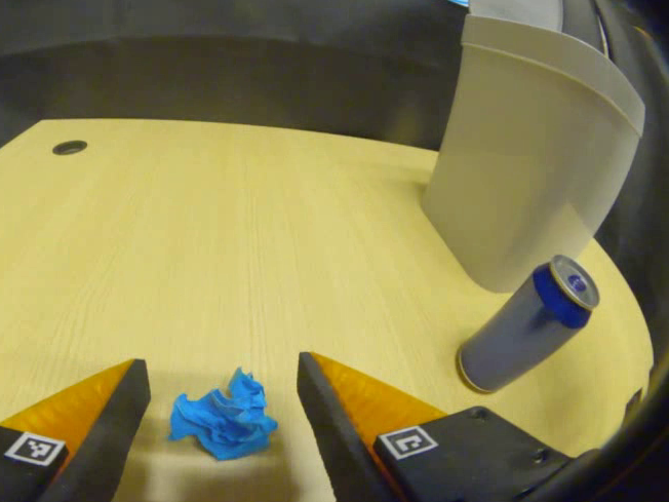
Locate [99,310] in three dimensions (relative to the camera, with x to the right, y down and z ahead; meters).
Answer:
(-0.177, 0.059, 0.204)

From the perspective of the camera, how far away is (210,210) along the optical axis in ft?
1.127

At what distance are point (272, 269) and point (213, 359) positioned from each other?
11.6 cm

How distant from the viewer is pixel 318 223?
14.93 inches

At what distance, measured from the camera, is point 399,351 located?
0.267 metres

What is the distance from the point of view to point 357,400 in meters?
0.116

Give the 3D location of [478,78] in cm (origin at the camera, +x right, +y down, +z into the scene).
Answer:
(19.3, -21.1, 31.4)

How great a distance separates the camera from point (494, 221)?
335 mm

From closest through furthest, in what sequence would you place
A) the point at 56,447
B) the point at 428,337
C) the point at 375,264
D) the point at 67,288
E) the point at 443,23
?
1. the point at 56,447
2. the point at 67,288
3. the point at 428,337
4. the point at 375,264
5. the point at 443,23

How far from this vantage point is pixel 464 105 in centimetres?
35.4

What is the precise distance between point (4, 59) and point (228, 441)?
774 mm

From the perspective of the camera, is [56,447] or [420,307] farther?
[420,307]

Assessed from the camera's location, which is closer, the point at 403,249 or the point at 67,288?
the point at 67,288

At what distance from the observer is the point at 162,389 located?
7.04 inches

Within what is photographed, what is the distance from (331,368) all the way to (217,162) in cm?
38.7

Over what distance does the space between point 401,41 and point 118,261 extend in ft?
2.066

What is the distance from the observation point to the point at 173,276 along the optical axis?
0.844 feet

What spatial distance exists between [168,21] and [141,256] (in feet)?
1.523

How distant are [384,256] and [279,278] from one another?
0.416 ft

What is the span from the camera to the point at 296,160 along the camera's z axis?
493 millimetres

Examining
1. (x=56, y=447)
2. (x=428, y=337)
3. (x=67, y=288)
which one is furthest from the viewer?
(x=428, y=337)

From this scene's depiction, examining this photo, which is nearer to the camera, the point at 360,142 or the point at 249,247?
the point at 249,247

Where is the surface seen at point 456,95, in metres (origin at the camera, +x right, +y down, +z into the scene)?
(0.180, -0.215, 0.371)
